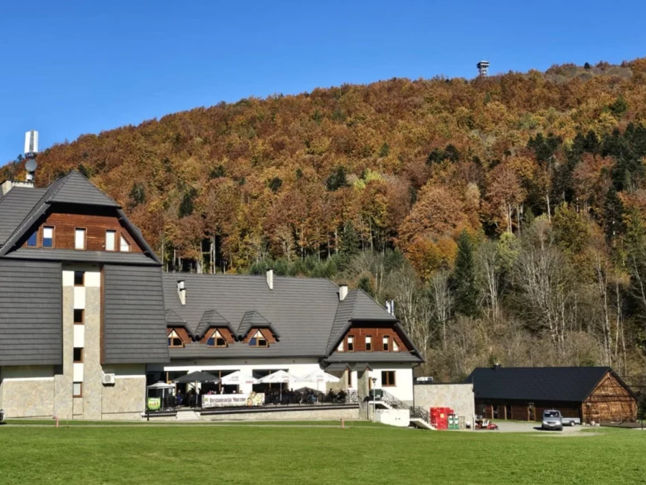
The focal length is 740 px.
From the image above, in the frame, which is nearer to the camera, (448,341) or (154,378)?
(154,378)

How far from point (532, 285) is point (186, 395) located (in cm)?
4396

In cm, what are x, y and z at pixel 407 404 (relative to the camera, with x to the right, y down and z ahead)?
(615, 1180, 5446)

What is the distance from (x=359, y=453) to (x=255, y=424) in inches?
648

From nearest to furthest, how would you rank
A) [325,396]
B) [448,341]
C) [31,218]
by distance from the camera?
[31,218], [325,396], [448,341]

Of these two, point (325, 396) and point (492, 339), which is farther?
point (492, 339)

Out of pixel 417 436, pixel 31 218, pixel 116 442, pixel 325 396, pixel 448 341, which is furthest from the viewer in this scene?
pixel 448 341

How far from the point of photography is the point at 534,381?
63.9 meters

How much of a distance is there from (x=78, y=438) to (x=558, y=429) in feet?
119

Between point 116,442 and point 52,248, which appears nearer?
point 116,442

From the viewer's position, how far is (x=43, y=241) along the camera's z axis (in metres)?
44.7

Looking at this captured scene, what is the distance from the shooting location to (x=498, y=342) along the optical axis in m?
78.4

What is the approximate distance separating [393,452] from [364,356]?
28.0 metres

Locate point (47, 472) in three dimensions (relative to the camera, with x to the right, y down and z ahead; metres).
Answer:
(-7.28, 6.06, 19.34)

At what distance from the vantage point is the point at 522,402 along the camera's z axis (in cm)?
6427

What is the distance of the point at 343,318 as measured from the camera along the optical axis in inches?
2256

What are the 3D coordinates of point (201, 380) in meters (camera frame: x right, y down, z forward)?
(-7.78, 8.81, 47.20)

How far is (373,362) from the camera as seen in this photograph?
55441 millimetres

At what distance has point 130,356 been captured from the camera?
147ft

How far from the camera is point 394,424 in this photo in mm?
47745

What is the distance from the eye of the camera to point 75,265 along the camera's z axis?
4526 cm

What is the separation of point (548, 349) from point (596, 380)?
48.2 ft

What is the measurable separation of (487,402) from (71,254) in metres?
40.0
